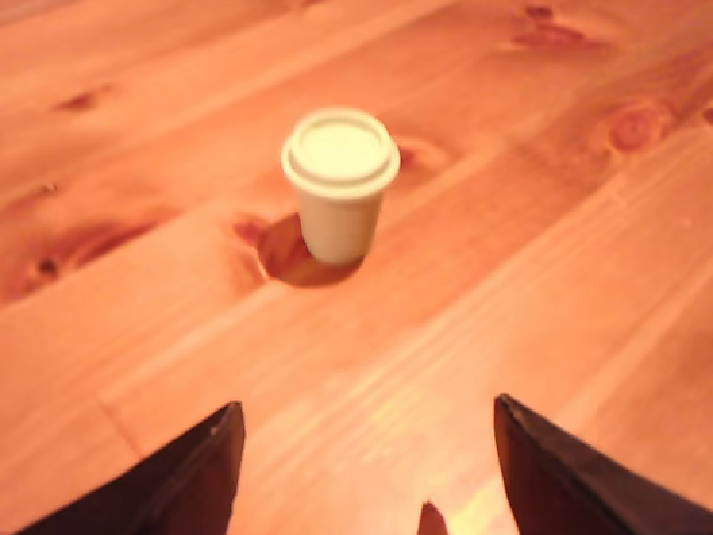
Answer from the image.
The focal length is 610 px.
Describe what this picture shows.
A small pale object shaped like a lidded takeaway cup stands on a knotty wooden surface, with two dark gripper fingers reaching in from the bottom of the view.
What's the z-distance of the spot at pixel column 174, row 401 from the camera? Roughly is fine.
Approximately 7 inches.
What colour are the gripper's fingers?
Dark, close to black
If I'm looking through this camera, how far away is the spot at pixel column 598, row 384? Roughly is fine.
Approximately 7 inches.
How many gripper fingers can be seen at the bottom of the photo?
Two
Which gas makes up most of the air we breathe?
Nitrogen
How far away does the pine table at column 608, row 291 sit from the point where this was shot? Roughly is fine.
Approximately 8 inches.
